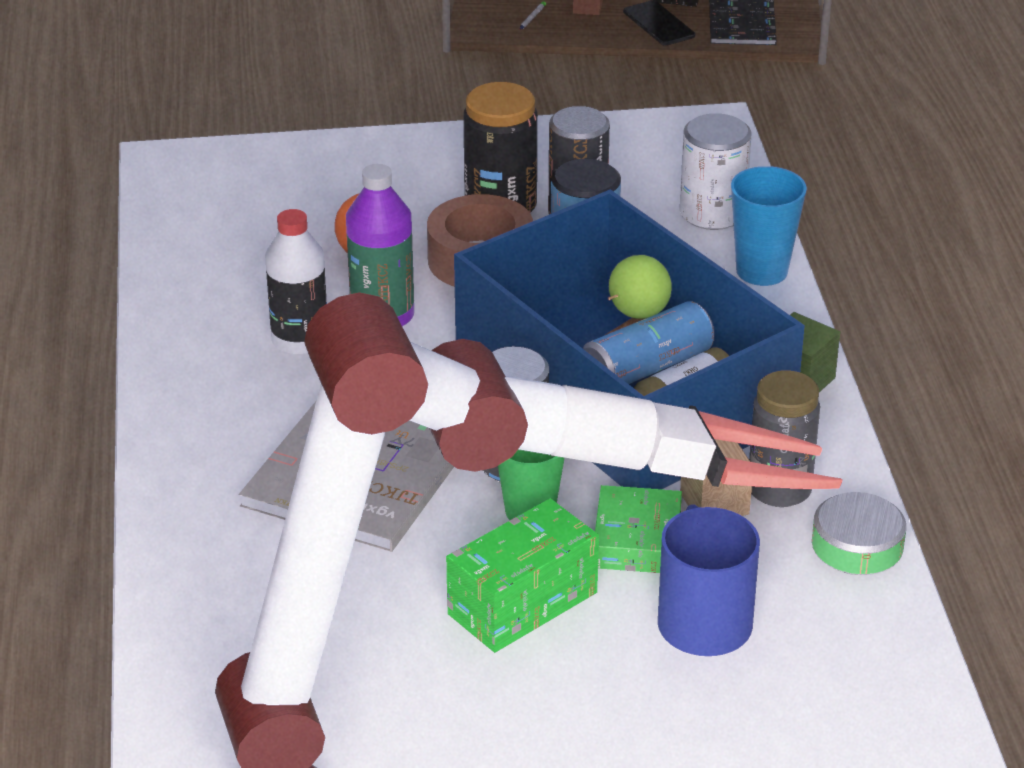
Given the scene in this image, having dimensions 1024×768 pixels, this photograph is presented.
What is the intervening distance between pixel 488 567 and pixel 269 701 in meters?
0.320

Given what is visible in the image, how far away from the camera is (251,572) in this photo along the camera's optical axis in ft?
7.167

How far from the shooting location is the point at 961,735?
2021 mm

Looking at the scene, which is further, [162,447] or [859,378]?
[859,378]

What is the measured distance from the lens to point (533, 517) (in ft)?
7.008

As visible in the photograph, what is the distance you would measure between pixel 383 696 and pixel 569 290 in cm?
60.8

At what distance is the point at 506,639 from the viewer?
2.101 metres

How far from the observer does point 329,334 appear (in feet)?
5.490

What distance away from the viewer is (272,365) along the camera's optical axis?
2.435 metres

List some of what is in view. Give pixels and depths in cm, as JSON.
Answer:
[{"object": "bottle", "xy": [294, 281], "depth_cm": 239.5}]

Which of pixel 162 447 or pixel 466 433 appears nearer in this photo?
pixel 466 433

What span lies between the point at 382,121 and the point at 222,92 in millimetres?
304

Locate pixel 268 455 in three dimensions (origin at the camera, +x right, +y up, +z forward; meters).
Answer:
(-0.237, -0.070, 2.319)

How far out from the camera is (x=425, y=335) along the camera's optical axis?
2476 mm

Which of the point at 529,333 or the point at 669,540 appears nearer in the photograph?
the point at 669,540

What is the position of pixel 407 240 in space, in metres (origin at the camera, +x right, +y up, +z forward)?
(-0.107, 0.147, 2.434)

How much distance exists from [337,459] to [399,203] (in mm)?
757

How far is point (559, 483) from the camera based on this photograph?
2.220 metres
